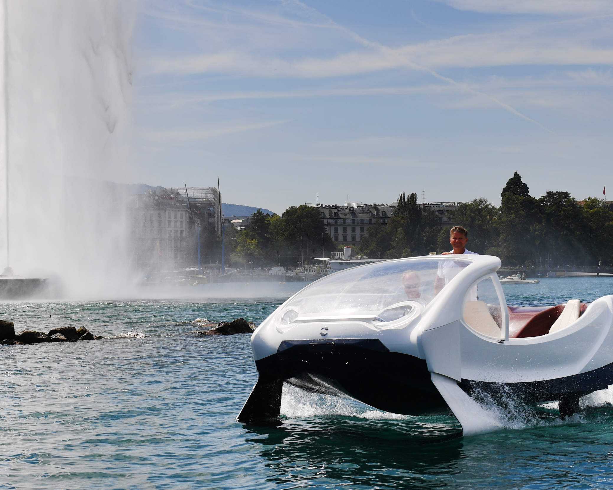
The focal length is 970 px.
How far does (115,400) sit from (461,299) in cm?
757

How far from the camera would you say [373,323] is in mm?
10728

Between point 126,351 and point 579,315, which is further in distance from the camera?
point 126,351

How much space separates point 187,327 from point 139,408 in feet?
69.3

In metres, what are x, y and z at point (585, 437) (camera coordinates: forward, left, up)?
(12.02, -3.43, -2.37)

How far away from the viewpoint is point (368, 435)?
12.2 m

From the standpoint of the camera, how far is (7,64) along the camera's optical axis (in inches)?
2182

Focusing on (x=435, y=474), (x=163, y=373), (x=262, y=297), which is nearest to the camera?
(x=435, y=474)

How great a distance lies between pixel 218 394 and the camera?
16874 mm

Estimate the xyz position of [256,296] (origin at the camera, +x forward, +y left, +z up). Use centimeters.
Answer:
(7499, 389, -402)

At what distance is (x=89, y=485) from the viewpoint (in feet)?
31.5

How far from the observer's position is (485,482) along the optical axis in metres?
9.48

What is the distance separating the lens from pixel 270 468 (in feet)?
33.8

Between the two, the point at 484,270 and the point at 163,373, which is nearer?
the point at 484,270

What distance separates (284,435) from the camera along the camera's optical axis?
1226 cm

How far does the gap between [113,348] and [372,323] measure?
59.0 ft

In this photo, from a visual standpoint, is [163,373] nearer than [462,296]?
No

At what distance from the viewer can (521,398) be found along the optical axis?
1206 cm

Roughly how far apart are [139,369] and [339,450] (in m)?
11.5

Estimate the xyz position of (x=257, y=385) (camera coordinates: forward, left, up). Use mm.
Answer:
(12901, 654, -1880)

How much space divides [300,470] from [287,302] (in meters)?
2.72

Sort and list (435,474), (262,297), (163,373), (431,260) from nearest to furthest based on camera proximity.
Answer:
(435,474), (431,260), (163,373), (262,297)

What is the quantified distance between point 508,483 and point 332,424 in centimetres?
394
